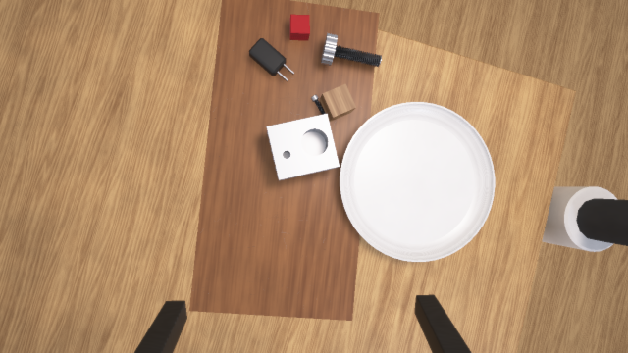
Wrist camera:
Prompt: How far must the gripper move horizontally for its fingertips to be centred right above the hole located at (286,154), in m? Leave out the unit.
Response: 0.10

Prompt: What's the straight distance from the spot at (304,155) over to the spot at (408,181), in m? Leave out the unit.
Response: 0.15

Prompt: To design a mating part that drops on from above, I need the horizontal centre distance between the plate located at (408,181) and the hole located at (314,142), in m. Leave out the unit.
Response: 0.15

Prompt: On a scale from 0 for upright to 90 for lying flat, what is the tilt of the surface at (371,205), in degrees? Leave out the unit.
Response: 90

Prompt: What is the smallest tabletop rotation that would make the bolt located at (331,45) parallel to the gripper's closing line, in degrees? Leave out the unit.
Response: 11

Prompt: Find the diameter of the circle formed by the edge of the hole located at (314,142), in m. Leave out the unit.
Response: 0.03

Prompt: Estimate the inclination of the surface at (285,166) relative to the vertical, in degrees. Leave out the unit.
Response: 90

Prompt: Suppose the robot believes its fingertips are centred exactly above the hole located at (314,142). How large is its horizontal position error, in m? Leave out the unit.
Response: 0.12

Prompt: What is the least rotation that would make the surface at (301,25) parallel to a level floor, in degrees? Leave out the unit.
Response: 0

